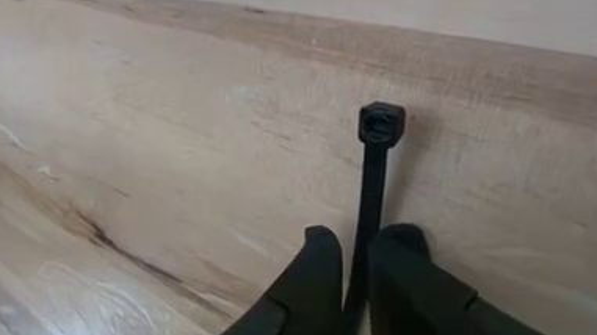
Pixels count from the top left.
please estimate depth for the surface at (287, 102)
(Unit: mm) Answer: 97 millimetres
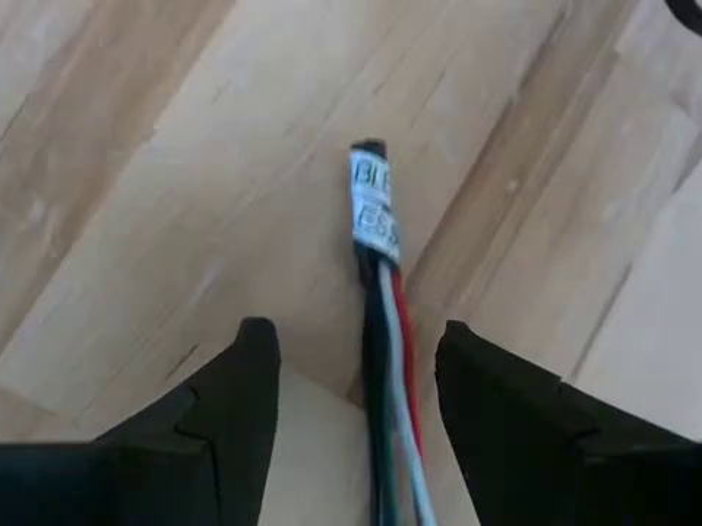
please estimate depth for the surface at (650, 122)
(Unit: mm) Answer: 118 millimetres
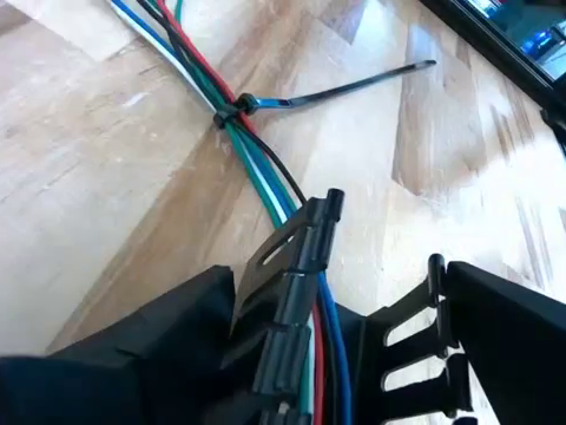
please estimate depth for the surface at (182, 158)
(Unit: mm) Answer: 141 millimetres
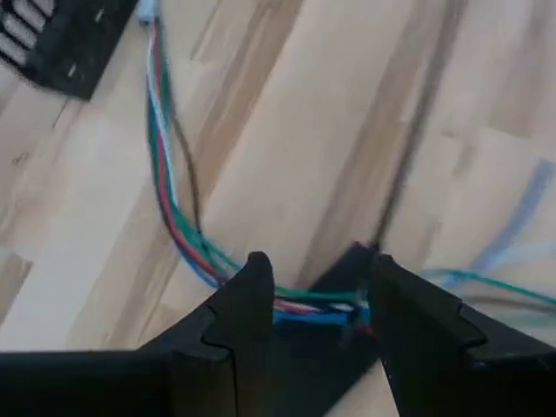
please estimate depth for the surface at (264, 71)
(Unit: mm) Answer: 242 millimetres
